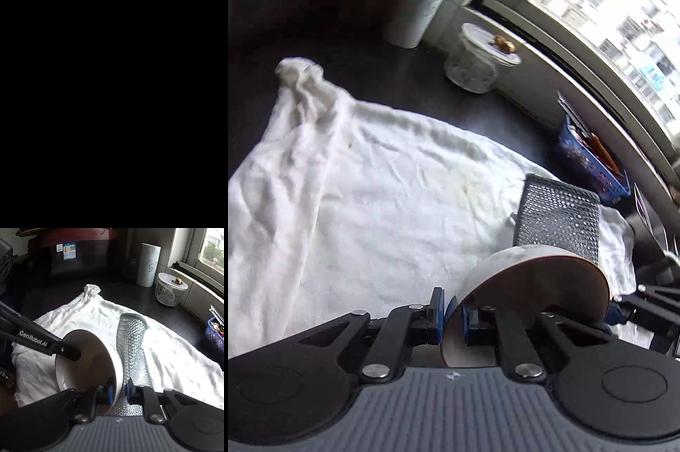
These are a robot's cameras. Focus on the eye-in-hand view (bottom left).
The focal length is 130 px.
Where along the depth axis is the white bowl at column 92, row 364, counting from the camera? About 0.149m from the camera.
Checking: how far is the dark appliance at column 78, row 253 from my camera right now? The dark appliance at column 78, row 253 sits about 0.373m away.
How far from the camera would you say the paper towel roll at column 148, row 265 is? 0.403m.
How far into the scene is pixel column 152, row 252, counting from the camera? Looks like 0.360m.
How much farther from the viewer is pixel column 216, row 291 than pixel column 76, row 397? It's 0.222m deeper.
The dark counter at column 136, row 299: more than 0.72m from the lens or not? No.
